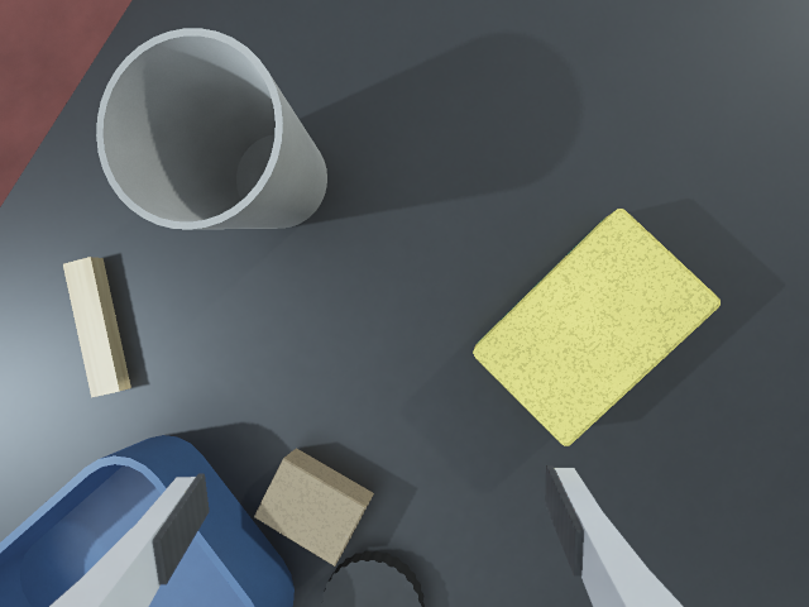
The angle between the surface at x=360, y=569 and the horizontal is 1 deg.
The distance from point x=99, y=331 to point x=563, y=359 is 0.263 metres.
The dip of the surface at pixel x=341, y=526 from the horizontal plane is 0 deg.
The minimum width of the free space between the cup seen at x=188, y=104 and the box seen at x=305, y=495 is 0.124 metres.
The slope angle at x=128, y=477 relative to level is 0 deg.
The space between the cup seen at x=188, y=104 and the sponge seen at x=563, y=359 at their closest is 0.113 metres.
